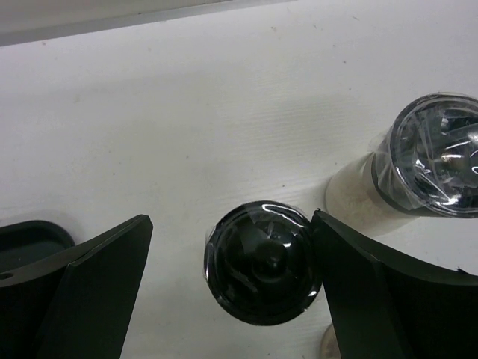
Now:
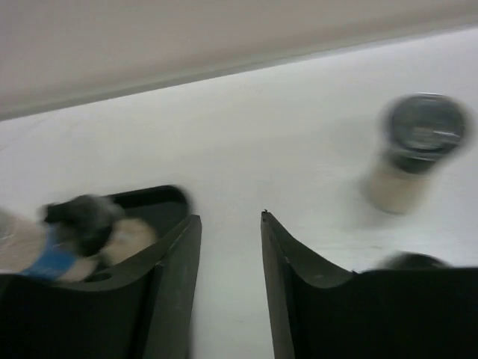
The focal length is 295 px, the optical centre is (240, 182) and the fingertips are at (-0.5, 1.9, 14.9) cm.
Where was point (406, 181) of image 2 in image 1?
[386, 209]
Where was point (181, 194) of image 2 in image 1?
[54, 233]
